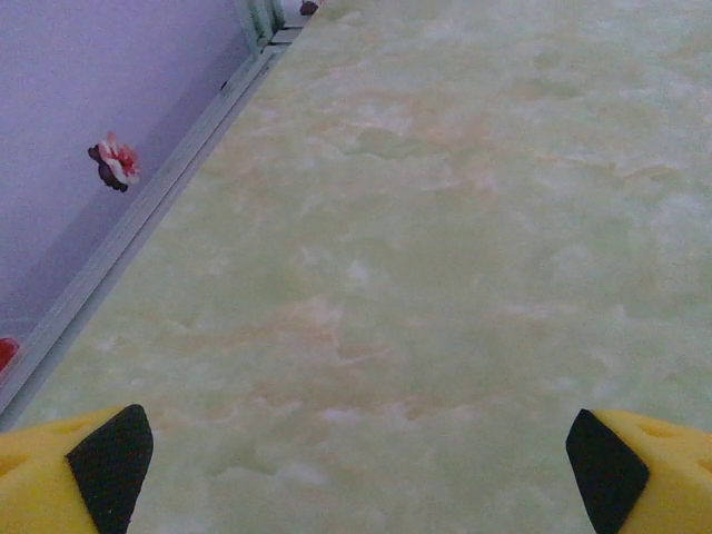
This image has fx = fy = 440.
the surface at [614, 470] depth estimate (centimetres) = 7.9
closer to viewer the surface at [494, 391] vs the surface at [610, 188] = surface at [494, 391]
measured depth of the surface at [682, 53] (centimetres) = 27.5
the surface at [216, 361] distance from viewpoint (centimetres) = 20.0
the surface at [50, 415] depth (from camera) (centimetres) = 19.7
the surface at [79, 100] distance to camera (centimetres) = 29.8
